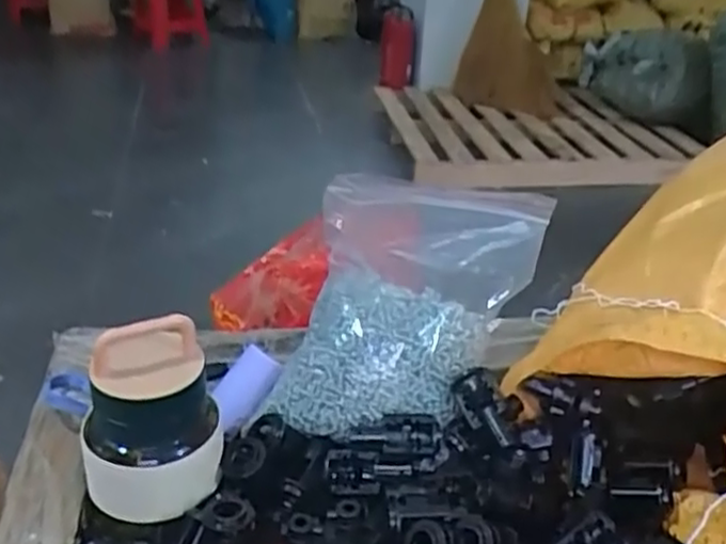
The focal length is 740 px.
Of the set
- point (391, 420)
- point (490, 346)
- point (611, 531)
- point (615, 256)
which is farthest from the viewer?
point (490, 346)

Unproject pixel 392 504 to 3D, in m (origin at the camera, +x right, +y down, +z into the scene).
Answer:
(0.017, 0.130, 0.417)

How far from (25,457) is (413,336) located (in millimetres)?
257

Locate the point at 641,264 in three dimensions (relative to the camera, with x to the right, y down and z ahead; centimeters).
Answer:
(17.9, -0.5, 47.5)

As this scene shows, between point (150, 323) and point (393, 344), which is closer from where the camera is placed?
point (150, 323)

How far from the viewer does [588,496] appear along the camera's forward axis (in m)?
0.454

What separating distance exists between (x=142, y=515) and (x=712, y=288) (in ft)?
1.138

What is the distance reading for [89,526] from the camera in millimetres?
421

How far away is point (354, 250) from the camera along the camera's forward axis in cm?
50.7

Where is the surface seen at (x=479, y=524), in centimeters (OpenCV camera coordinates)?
(6.2, 13.4, 39.3)

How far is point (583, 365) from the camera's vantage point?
449mm

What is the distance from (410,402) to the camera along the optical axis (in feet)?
1.506

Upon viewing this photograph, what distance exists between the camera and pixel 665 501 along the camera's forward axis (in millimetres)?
447

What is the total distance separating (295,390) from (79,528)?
5.72 inches

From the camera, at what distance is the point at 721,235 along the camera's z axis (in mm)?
444

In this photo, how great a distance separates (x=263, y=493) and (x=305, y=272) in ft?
1.433

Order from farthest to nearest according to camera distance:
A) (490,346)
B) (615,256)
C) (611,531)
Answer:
(490,346) → (615,256) → (611,531)

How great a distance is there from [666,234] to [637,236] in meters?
0.021

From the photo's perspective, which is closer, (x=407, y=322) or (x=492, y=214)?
(x=407, y=322)

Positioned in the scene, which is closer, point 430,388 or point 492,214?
point 430,388

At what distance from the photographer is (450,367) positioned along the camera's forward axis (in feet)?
1.537

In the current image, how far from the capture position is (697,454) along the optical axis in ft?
1.562

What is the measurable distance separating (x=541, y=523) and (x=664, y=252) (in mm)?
188
